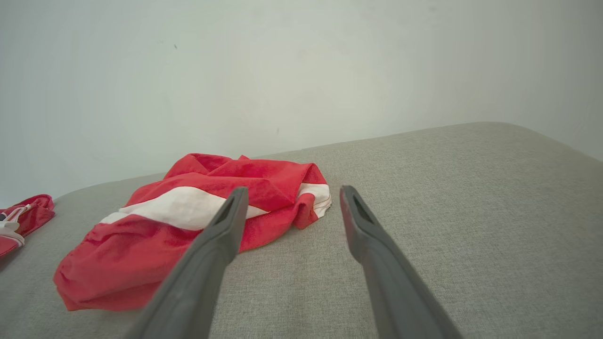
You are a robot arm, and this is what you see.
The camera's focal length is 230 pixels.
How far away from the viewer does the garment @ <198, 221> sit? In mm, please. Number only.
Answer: 205
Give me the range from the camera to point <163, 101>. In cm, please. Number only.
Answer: 59.3
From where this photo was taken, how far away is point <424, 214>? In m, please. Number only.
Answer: 0.238
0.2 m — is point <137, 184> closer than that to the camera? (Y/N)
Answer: N
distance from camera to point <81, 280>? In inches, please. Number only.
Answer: 7.0
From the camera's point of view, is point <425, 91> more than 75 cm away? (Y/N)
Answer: N
